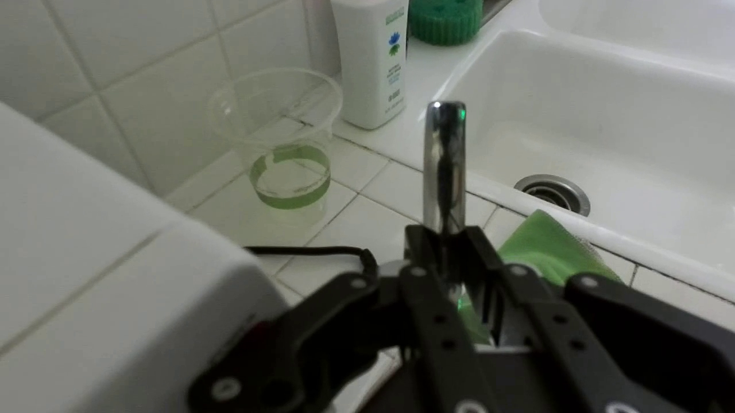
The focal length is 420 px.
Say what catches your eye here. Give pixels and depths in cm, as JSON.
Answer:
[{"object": "handle", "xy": [443, 167], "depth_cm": 16.3}, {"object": "sink", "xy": [621, 126], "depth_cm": 65.7}]

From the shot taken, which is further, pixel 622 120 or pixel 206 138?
pixel 622 120

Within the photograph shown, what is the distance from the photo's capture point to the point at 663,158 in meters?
0.647

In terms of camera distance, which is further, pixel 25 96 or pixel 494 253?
pixel 25 96

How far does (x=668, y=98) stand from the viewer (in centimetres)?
60.4

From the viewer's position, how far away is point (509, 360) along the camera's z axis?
0.093m

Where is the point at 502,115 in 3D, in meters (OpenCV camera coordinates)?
(0.231, -0.160, 0.731)

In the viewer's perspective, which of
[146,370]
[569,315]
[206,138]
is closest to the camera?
[146,370]

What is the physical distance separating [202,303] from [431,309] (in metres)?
0.052

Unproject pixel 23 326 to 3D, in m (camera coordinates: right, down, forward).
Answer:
(-0.064, 0.022, 0.078)

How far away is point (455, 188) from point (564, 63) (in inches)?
23.30

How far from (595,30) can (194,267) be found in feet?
3.575

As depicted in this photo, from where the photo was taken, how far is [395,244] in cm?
34.8

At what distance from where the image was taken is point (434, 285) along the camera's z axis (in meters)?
0.119

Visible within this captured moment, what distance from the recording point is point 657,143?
641 millimetres

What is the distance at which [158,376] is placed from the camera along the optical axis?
80 millimetres

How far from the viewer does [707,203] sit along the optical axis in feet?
2.030

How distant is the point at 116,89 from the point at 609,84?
643 mm
